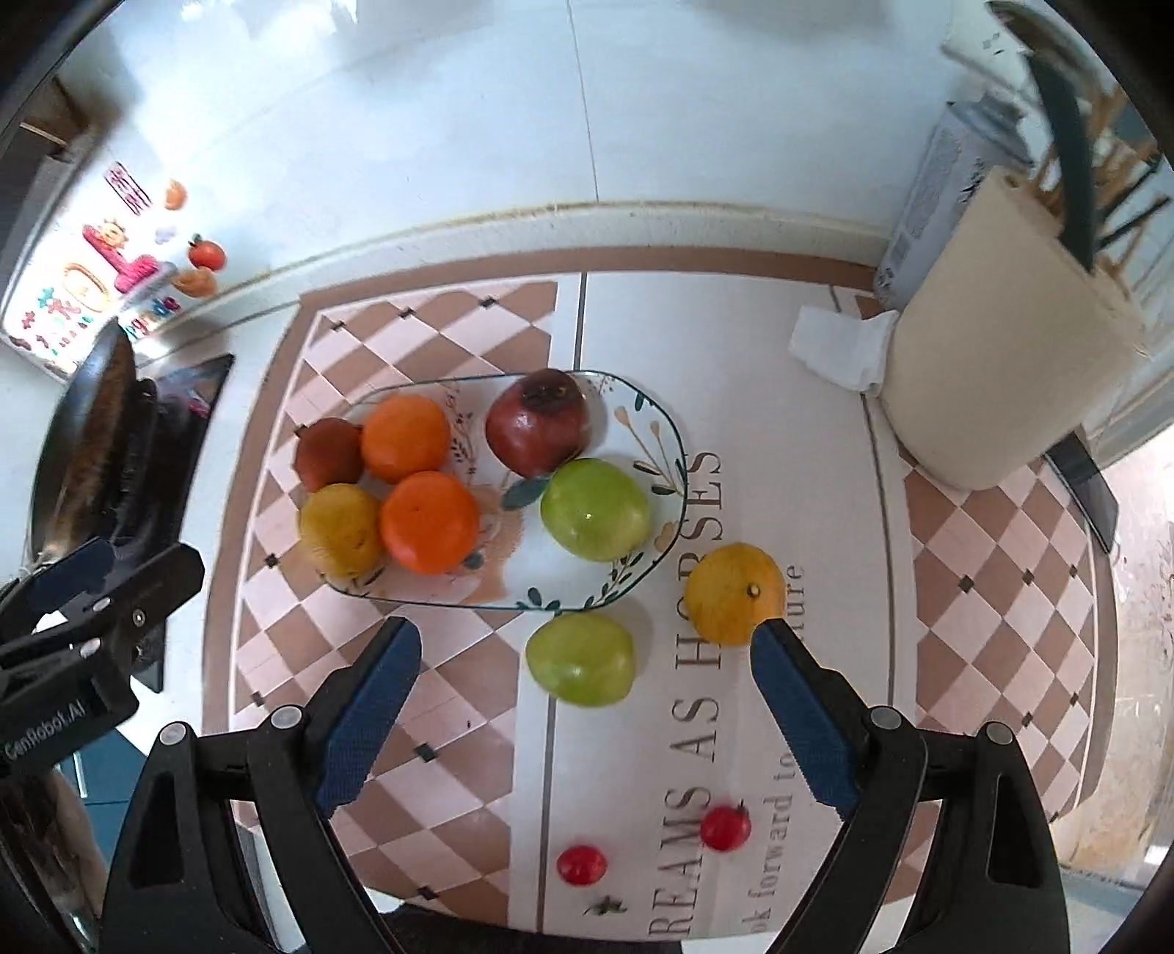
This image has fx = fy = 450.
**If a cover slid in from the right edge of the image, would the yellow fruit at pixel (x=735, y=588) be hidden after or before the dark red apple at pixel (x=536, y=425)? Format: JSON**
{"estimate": "before"}

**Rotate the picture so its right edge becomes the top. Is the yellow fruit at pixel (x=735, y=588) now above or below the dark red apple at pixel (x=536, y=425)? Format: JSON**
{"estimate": "above"}

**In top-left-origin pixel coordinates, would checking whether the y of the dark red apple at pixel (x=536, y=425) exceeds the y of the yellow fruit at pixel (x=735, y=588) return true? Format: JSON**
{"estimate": "no"}

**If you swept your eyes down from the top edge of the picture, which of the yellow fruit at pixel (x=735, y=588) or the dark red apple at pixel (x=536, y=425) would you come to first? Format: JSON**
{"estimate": "the dark red apple"}

